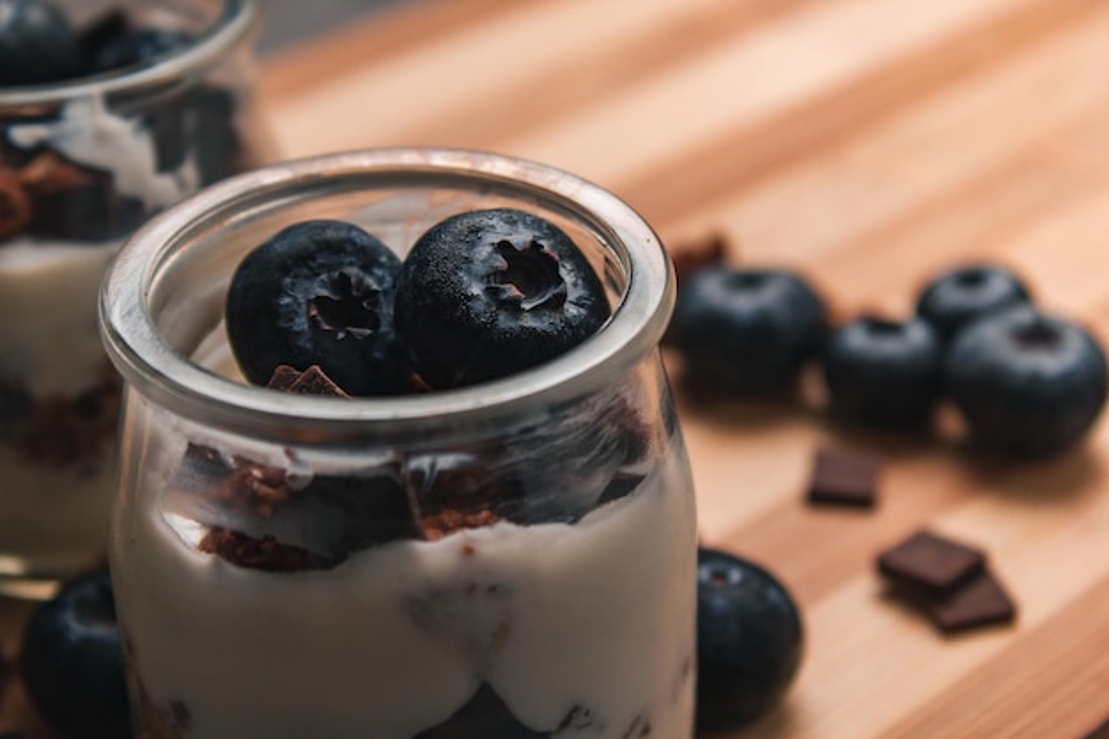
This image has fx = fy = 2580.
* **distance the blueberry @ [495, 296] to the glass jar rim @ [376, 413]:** 2.4 cm.
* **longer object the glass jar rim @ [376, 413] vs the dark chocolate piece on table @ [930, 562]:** The glass jar rim.
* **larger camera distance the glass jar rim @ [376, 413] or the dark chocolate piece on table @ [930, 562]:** The dark chocolate piece on table.
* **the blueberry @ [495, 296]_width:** 1.9 cm.
